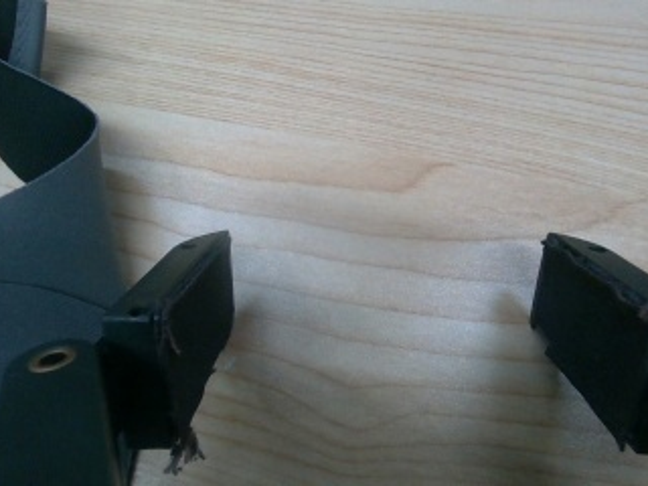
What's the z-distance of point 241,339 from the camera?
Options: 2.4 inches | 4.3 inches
4.3 inches
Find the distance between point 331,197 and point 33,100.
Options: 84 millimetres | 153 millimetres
84 millimetres
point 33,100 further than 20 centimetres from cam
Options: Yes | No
No
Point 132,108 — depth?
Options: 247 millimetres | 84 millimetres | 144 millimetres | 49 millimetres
144 millimetres
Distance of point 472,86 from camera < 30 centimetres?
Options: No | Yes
Yes
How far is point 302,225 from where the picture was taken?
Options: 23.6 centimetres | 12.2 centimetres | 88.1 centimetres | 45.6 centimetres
12.2 centimetres
